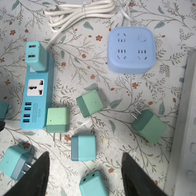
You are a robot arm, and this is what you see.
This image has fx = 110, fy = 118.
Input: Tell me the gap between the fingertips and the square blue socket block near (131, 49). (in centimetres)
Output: Close to 22.2 centimetres.
